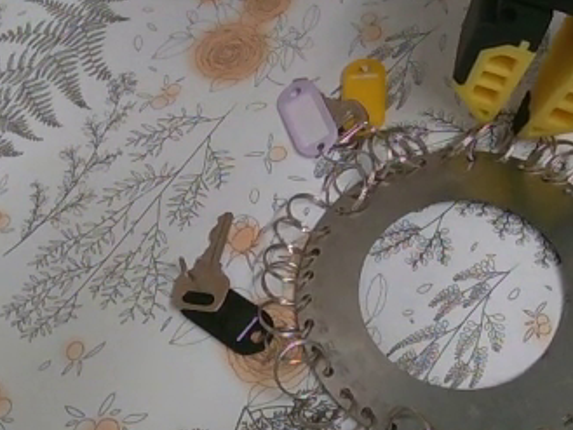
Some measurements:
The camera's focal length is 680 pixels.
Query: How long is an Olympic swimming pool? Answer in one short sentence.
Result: An Olympic swimming pool is 50 metres long.
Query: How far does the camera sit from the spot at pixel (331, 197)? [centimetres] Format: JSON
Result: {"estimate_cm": 31.9}
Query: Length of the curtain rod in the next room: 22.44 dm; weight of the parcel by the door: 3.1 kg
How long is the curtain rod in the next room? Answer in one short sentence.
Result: The curtain rod is 22.44 dm long.
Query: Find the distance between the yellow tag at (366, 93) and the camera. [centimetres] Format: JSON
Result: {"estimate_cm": 34.2}
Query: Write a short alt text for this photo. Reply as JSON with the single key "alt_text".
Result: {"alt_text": "A flat metal ring edged with small wire loops, with keys and colored tags, on a floral-patterned surface"}
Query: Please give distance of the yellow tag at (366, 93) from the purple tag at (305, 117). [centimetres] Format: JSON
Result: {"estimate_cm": 3.3}
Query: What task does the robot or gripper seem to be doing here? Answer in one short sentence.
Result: It seems to be handling or sorting keys on a large metal key ring.
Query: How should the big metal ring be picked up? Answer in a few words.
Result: Grip its flat rim, avoiding the loops.
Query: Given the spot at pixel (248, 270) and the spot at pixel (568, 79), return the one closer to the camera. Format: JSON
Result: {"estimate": "spot at pixel (568, 79)"}
